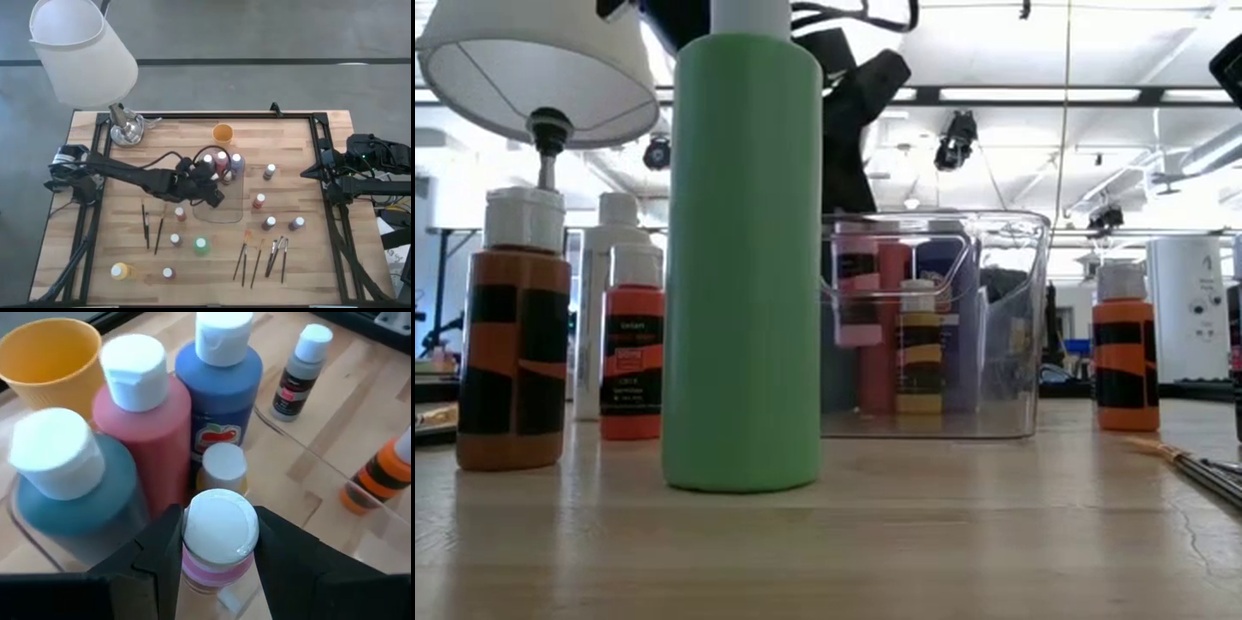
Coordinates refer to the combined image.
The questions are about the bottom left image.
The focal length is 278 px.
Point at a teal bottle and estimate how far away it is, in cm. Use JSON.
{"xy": [66, 479], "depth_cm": 9.3}
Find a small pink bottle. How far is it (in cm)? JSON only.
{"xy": [214, 539], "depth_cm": 9.0}
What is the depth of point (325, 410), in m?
0.324
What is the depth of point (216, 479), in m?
0.159
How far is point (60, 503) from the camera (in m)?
0.105
